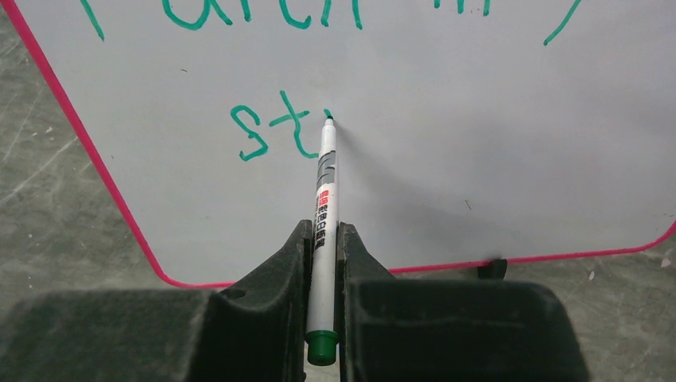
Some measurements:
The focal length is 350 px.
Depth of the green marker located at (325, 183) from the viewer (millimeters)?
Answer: 152 millimeters
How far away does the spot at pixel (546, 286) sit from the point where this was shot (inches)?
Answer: 12.4 inches
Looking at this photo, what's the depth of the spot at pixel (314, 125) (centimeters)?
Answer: 20.1 centimeters
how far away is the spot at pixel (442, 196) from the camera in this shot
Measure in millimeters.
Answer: 242 millimeters
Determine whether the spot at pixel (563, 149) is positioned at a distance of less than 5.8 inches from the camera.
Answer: No
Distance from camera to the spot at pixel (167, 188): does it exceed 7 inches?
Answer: Yes
